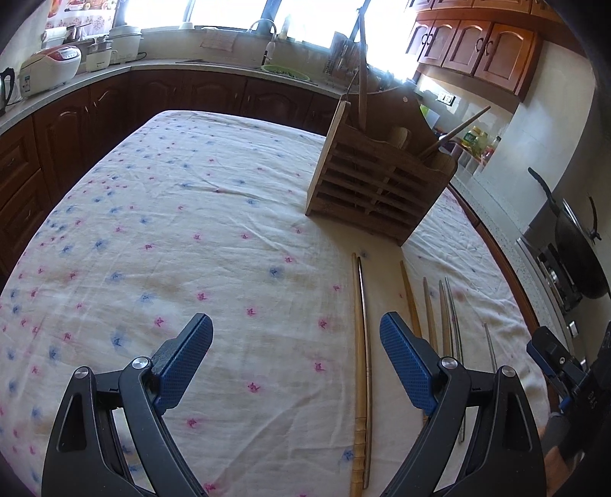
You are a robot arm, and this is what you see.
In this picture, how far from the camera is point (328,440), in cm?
~11.8 centimetres
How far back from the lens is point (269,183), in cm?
~30.0 centimetres
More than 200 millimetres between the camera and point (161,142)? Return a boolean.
True
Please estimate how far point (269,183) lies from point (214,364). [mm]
~232 millimetres
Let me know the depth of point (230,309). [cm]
~16.7 centimetres
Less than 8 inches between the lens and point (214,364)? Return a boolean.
True
